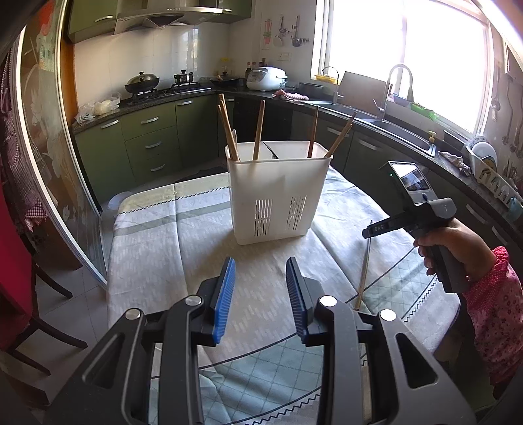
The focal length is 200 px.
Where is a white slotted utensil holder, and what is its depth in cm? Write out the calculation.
Position in the image: (278, 193)
Opposite edges: (229, 195), (323, 188)
Size in the image = sqrt((323 - 229)**2 + (195 - 188)**2) = 94 px
Physical size ~ 13.9 cm
Depth = focal length * physical size / size in the image = 200 * 13.9 / 94 = 29.6 cm
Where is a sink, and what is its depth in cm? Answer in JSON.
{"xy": [402, 133], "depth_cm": 95.0}
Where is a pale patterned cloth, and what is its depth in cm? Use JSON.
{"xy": [157, 248], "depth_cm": 32.2}
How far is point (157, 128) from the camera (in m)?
1.388
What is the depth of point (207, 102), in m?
1.539
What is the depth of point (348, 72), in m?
1.139
